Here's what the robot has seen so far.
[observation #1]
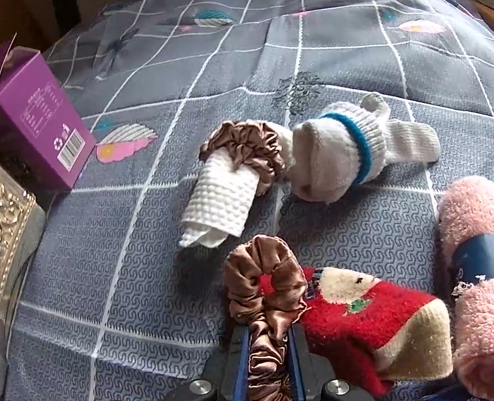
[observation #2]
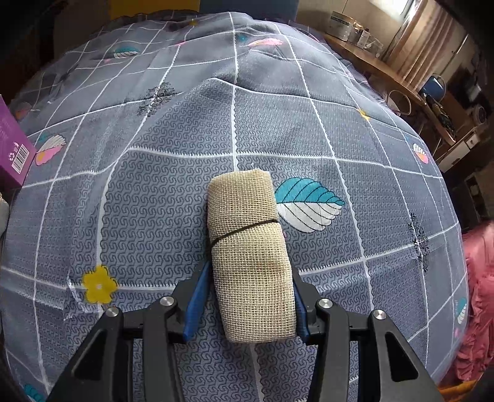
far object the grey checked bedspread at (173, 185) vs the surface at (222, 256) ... the grey checked bedspread at (173, 185)
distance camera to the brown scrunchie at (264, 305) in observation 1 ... 11.7 cm
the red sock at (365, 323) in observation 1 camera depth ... 9.9 cm
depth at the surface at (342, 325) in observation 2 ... 6.1 cm
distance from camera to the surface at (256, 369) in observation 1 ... 9.9 cm
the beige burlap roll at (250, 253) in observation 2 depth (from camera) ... 9.7 cm
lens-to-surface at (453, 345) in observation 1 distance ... 8.6 cm
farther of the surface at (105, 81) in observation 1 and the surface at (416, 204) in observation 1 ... the surface at (105, 81) in observation 1
